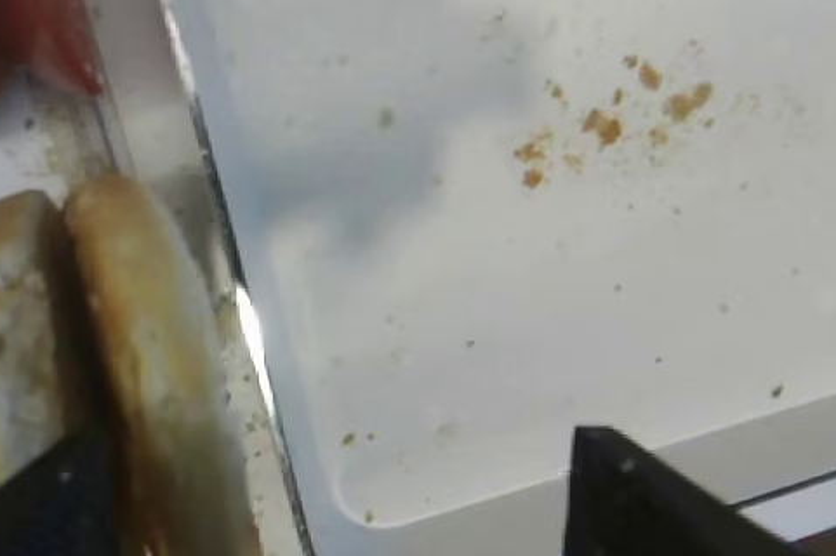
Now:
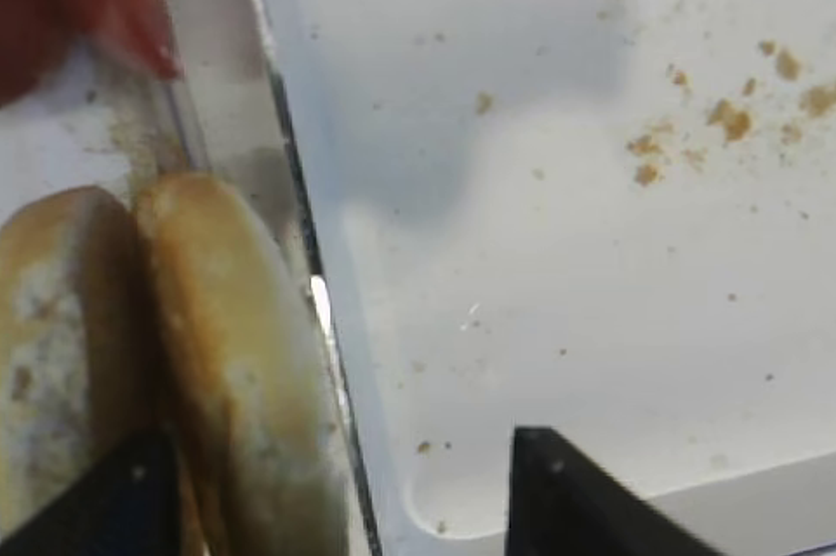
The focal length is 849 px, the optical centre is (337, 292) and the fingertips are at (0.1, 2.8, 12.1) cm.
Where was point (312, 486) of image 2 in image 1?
[205, 424]
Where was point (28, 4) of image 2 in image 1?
out of view
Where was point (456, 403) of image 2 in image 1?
[376, 397]
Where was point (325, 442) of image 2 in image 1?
[221, 387]
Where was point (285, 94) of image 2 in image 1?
[201, 110]
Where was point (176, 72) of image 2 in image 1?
[100, 87]
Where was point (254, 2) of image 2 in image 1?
[170, 29]
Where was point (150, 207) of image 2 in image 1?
[74, 207]
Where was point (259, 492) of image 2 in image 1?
[162, 430]
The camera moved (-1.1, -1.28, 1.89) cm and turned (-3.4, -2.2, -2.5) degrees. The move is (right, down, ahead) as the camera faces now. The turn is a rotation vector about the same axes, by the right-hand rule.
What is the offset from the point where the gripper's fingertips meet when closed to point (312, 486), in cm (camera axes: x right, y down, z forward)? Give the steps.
Match in image 1: (205, 424)
Lens distortion: small
Corrected for the turn = (205, 424) rotated by (3.4, 2.2, 2.5) degrees = (235, 367)
Parallax in y = 367 - 486 = -119 px
Pixels from centre = 367 - 292 = 75 px
Depth = (focal length * move down - pixels from centre * move ahead) / parallax = (849 * (-1.28) - 75 * 1.89) / (-119) = (-1086.72 - 141.75) / (-119) = -1228.47 / (-119) = 10.3 cm
Right of the camera = (x - centre x) * depth / focal length = (312 - 337) * 10.3 / 849 = -0.3 cm
Down from the camera = (y - centre y) * depth / focal length = (486 - 292) * 10.3 / 849 = 2.4 cm
Offset = (right, down, depth) - fingertips = (-0.3, 2.4, 10.3) - (0.1, 2.8, 12.1) = (-0.4, -0.4, -1.8) cm
Between the fingers? maybe
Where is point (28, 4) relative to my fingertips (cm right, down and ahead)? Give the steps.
Match in image 1: out of view, so can't triangulate
Depth: about 13.7 cm
Right of the camera = (x - centre x) * depth / focal length = (28 - 337) * 13.7 / 849 = -5.0 cm
Down from the camera = (y - centre y) * depth / focal length = (4 - 292) * 13.7 / 849 = -4.6 cm
Offset = (right, down, depth) - fingertips = (-5.0, -4.6, 13.7) - (0.1, 2.8, 12.1) = (-5.1, -7.4, 1.6) cm
Between the fingers? no
